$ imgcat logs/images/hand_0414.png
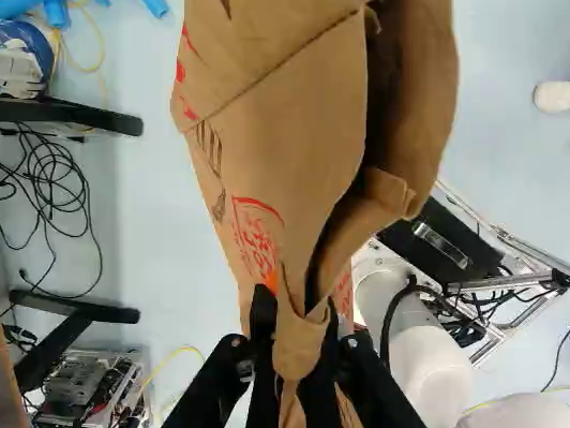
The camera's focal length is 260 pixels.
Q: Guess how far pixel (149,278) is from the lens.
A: Relative to the camera, pixel (149,278) sits at a depth of 119.9 centimetres.
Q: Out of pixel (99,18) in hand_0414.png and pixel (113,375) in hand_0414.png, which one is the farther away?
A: In terms of distance to the camera, between pixel (99,18) in hand_0414.png and pixel (113,375) in hand_0414.png the larger belongs to pixel (113,375) in hand_0414.png.
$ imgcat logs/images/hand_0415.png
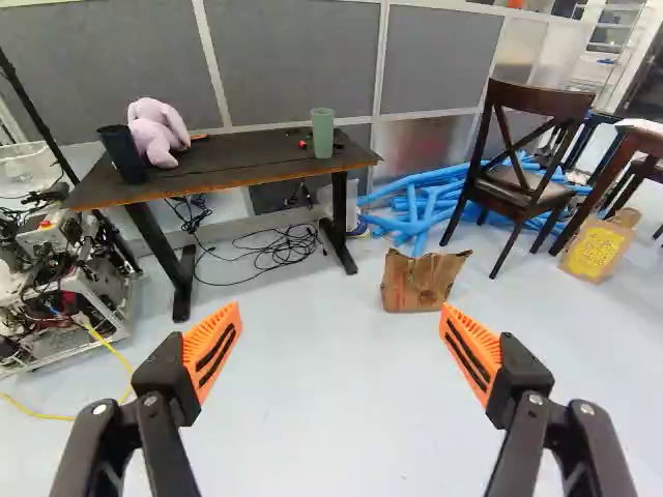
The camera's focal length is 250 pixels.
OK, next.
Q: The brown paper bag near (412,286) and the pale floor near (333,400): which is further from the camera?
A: Checking the brown paper bag near (412,286) against the pale floor near (333,400), the farther from the camera turns out to be the brown paper bag.
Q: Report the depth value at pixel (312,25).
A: Measured from the camera, pixel (312,25) is 113.3 centimetres away.
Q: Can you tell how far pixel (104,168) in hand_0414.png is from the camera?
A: From where the picture was taken, pixel (104,168) in hand_0414.png is about 105.6 centimetres away.
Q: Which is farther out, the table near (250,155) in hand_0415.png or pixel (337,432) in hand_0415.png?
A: Of the table near (250,155) in hand_0415.png and pixel (337,432) in hand_0415.png, the more remote from the camera is the table near (250,155) in hand_0415.png.
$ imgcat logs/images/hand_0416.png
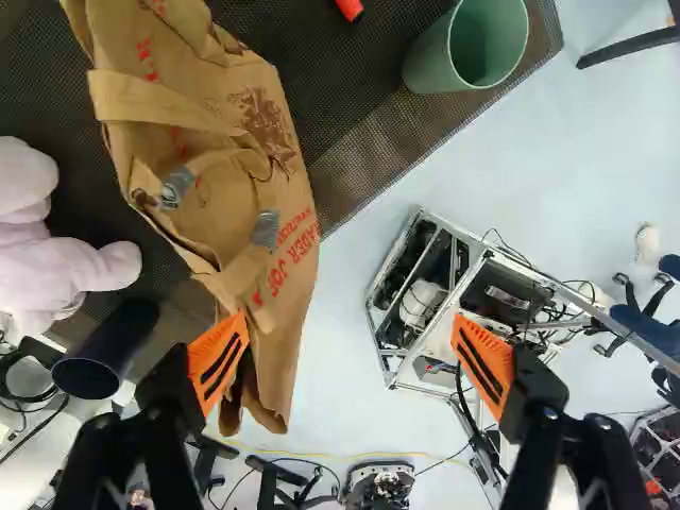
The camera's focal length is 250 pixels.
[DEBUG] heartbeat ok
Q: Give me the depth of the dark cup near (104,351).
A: The distance from the camera to the dark cup near (104,351) is 36.8 centimetres.
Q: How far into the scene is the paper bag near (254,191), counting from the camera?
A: From where the picture was taken, the paper bag near (254,191) is about 30.1 centimetres away.
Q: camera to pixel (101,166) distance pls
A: The range from the camera to pixel (101,166) is 38.7 centimetres.
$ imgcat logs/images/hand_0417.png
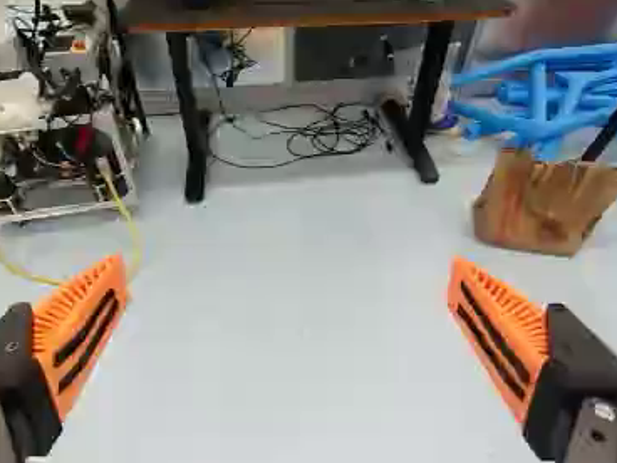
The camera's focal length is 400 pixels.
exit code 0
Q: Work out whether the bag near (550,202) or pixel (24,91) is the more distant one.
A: Ranking the bag near (550,202) and pixel (24,91) by depth, the farther comes out as the bag near (550,202).
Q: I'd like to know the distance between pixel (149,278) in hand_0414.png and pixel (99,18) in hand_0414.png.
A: Pixel (99,18) in hand_0414.png lies at a distance from pixel (149,278) in hand_0414.png of about 100.8 centimetres.
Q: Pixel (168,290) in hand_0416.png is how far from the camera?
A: Measured from the camera, pixel (168,290) in hand_0416.png is 49.5 centimetres away.
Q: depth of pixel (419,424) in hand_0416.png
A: Pixel (419,424) in hand_0416.png has a depth from the camera of 189.8 centimetres.
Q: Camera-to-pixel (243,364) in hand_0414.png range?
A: The range from the camera to pixel (243,364) in hand_0414.png is 11.6 centimetres.
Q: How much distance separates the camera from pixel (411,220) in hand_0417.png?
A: From the lens, pixel (411,220) in hand_0417.png is about 140.8 centimetres away.
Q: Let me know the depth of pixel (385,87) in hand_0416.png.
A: Measured from the camera, pixel (385,87) in hand_0416.png is 39.0 centimetres away.
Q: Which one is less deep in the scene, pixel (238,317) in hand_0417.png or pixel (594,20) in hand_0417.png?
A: In the depth comparison of pixel (238,317) in hand_0417.png and pixel (594,20) in hand_0417.png, the closer one is pixel (238,317) in hand_0417.png.
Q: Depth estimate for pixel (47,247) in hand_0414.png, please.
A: Pixel (47,247) in hand_0414.png appears at a camera distance of 114.7 centimetres.
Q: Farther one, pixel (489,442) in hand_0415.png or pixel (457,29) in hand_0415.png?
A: As for pixel (489,442) in hand_0415.png and pixel (457,29) in hand_0415.png, the farther away is pixel (457,29) in hand_0415.png.
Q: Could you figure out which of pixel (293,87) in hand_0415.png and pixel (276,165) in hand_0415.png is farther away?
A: Out of pixel (293,87) in hand_0415.png and pixel (276,165) in hand_0415.png, the one further from the camera is pixel (293,87) in hand_0415.png.
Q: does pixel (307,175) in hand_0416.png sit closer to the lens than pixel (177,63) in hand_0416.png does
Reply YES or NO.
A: NO
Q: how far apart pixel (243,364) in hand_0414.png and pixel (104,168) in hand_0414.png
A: The segment joining pixel (243,364) in hand_0414.png and pixel (104,168) in hand_0414.png has a length of 120.0 centimetres.
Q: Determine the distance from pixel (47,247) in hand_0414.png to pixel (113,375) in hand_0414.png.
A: Going straight from pixel (47,247) in hand_0414.png to pixel (113,375) in hand_0414.png covers 65.3 centimetres.
